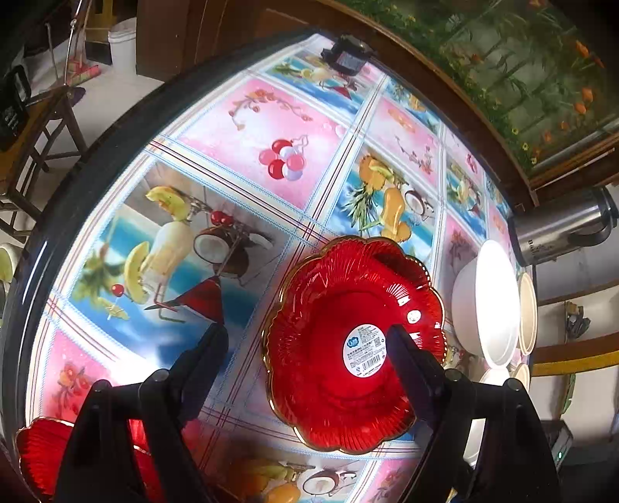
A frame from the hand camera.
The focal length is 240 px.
depth of the spot at pixel (109, 225)
A) 0.200 m
B) 0.118 m
B)
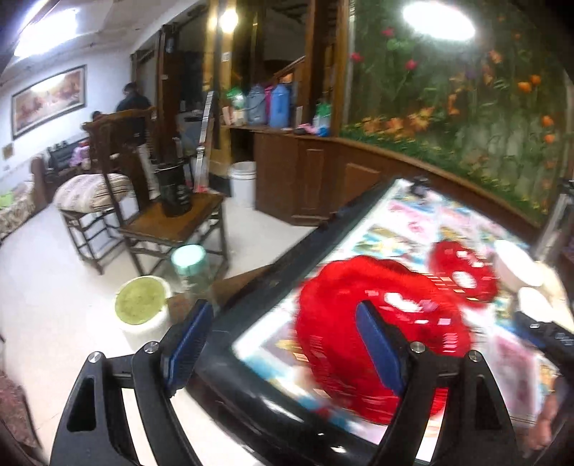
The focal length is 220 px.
depth of the spot at pixel (393, 140)
A) 0.145 m
B) 0.290 m
C) 0.581 m
D) 1.164 m
D)
